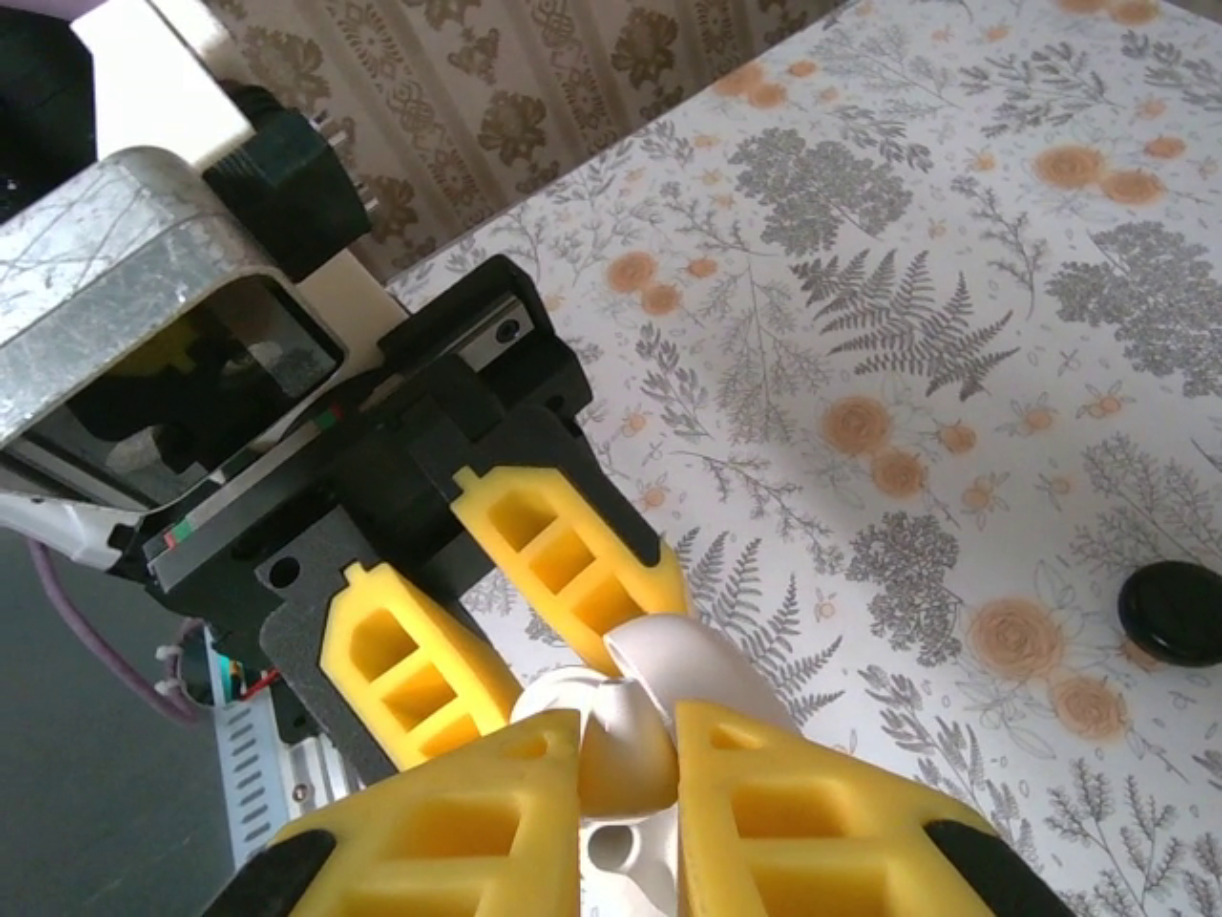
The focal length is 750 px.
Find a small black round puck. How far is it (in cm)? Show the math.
Pixel: (1167, 610)
Endpoints: (1169, 560), (1169, 663)
Size in pixels = 663 - 560 = 103 px
Real size ≈ 4.7 cm
Depth = focal length × real size / size in pixels = 750 × 4.7 / 103 = 34.2 cm
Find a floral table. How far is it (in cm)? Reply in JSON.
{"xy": [919, 344], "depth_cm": 46.4}
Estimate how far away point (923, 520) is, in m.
0.41
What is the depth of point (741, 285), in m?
0.53
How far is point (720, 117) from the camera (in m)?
0.63
